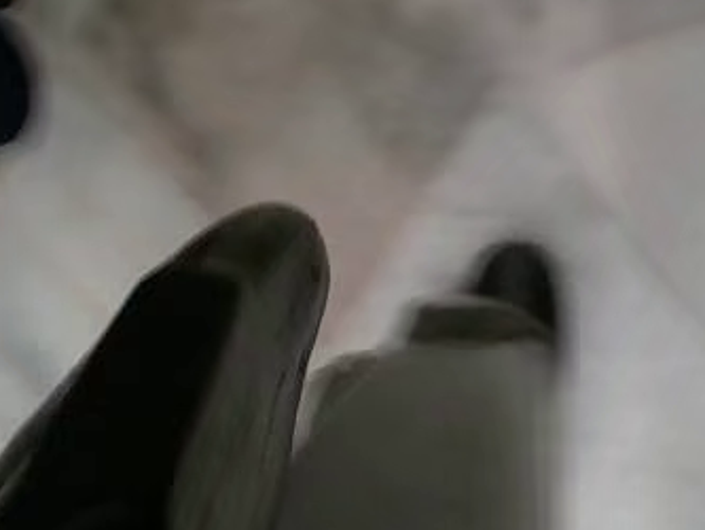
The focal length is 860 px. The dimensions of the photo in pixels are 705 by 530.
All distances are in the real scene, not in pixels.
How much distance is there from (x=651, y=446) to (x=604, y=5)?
313 mm

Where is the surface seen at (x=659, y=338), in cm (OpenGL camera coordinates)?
(21.6, -5.2, -58.9)

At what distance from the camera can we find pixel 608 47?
0.573m

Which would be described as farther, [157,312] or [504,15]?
[504,15]

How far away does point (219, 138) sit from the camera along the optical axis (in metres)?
0.657

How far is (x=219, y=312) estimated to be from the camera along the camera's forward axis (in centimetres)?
7.2

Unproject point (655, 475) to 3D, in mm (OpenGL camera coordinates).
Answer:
(215, -149, -603)

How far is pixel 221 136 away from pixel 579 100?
0.883 ft

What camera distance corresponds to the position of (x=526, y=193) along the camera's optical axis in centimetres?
60.0

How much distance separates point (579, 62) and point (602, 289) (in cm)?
16.1

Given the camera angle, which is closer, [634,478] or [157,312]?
[157,312]

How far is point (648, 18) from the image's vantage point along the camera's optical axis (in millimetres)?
563

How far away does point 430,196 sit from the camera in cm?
61.7

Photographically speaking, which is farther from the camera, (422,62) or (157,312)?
(422,62)

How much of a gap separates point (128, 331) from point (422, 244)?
1.822 feet

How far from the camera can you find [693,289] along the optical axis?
1.900ft

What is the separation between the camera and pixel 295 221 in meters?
0.100

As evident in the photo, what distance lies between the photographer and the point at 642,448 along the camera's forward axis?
1.977 feet

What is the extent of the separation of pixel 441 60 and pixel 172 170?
0.225 m

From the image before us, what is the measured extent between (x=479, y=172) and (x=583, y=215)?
80 millimetres

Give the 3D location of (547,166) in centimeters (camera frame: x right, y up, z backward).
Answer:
(13.9, 7.0, -59.4)
